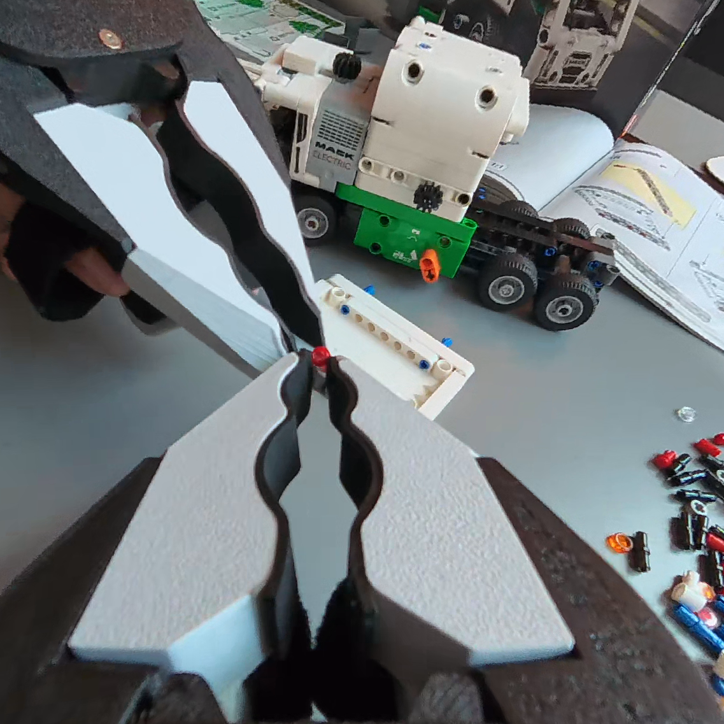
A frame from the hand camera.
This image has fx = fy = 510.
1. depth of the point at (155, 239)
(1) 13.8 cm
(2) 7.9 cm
(1)
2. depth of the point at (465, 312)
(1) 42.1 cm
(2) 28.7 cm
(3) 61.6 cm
(2)
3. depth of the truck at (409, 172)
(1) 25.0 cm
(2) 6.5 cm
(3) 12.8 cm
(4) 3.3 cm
(1)
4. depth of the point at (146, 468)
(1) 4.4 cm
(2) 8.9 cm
(2)
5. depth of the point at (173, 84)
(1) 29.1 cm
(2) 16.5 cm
(2)
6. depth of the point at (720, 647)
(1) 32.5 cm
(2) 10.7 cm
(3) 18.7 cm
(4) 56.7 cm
(3)
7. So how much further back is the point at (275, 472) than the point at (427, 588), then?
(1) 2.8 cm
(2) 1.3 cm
(1)
